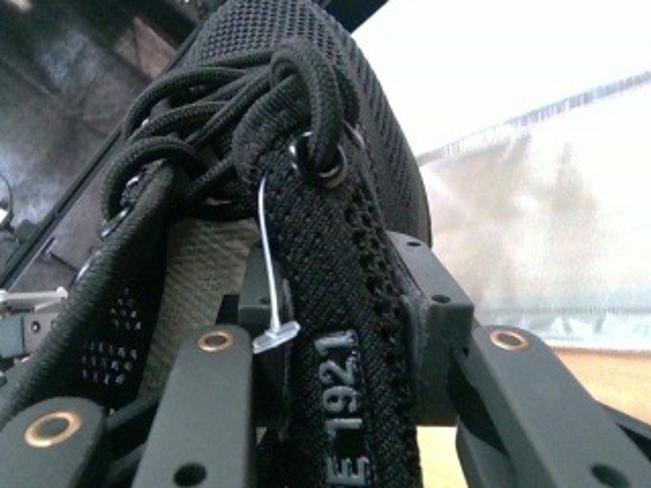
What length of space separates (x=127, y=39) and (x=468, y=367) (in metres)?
1.503

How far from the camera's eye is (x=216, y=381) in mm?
63

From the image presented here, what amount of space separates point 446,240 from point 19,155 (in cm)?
116.0

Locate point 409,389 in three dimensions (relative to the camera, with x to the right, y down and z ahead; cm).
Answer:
(1.5, 2.6, 8.1)

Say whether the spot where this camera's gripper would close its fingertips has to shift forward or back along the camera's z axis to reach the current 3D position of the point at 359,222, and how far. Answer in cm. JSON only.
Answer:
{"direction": "back", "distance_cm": 2.7}

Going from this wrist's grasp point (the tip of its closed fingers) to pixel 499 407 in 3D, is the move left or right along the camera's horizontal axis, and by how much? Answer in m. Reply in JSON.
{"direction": "right", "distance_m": 0.023}

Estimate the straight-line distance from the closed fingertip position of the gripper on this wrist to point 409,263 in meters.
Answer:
0.025

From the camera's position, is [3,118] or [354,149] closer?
[354,149]

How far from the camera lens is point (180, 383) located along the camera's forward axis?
63mm

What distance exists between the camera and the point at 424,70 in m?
0.725

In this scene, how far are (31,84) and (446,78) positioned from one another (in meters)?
1.101

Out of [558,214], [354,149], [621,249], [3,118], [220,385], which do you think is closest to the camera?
[220,385]

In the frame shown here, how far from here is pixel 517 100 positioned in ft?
1.700

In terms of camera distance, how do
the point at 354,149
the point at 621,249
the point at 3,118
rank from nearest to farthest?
1. the point at 354,149
2. the point at 621,249
3. the point at 3,118

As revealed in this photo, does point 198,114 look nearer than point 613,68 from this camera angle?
Yes

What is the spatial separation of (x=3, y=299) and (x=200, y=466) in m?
0.343

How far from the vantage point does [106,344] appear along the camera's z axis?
0.087 metres

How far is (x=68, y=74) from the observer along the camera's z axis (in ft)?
3.909

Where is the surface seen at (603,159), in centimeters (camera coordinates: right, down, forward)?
(23.2, -7.1, 38.4)

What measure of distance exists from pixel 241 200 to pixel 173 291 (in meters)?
0.029

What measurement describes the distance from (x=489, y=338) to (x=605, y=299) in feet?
0.949

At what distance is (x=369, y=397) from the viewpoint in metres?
0.078

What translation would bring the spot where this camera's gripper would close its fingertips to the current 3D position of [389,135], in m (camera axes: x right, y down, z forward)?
(0.022, -0.046, 0.050)

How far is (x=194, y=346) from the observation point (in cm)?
7.2

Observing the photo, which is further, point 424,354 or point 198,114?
point 198,114

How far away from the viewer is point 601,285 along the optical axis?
0.323m

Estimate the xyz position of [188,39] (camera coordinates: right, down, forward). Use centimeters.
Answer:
(-44.2, -65.6, 138.7)
